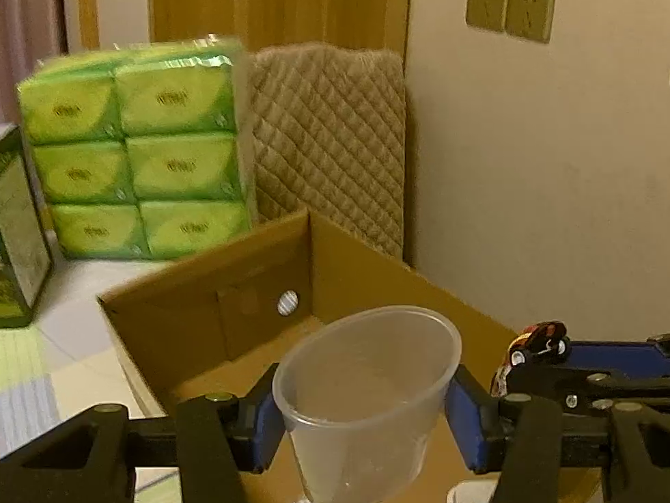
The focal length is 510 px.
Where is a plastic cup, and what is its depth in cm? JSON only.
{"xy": [358, 392], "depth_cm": 15.3}
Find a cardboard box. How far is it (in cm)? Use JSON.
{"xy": [195, 328], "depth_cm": 42.0}
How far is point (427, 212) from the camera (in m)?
1.06
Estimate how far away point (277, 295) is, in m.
0.48
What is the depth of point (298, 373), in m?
0.14
